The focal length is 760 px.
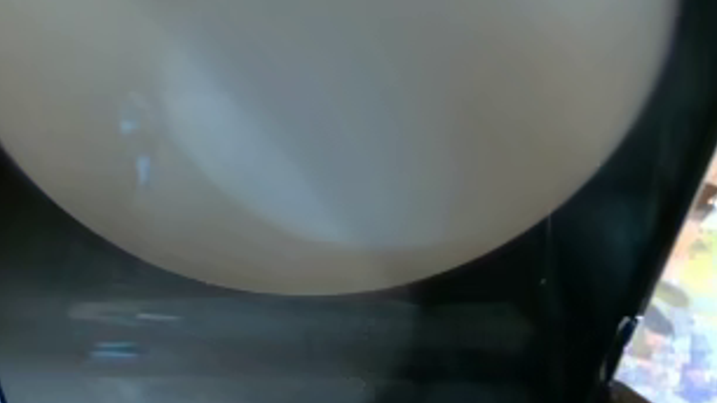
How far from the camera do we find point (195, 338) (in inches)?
3.09

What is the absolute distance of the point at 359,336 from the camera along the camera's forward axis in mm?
80

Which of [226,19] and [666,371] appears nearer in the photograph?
[226,19]

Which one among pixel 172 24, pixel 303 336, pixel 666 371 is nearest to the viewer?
pixel 172 24

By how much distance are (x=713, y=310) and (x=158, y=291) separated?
1231 millimetres

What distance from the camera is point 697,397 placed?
131.4 centimetres

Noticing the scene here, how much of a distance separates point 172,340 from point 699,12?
0.057 meters

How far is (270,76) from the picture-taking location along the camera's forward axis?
2.49 inches

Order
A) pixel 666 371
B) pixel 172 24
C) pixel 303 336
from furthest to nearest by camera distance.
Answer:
pixel 666 371, pixel 303 336, pixel 172 24

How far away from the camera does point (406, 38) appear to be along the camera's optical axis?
0.205 feet

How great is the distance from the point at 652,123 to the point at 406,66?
0.023 metres

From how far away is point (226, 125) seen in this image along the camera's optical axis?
65mm

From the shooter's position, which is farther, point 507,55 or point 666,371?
point 666,371

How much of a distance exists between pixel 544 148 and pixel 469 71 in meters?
0.011

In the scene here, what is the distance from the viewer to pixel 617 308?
0.080 m

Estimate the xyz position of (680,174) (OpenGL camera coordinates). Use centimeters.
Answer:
(2.9, 0.3, -7.1)

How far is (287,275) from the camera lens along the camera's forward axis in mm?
74

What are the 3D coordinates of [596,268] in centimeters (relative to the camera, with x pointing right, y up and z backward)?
(2.3, -0.6, -7.7)

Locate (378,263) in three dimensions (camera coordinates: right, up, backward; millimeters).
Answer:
(2, -6, -75)

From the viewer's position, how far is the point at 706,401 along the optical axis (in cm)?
132.0
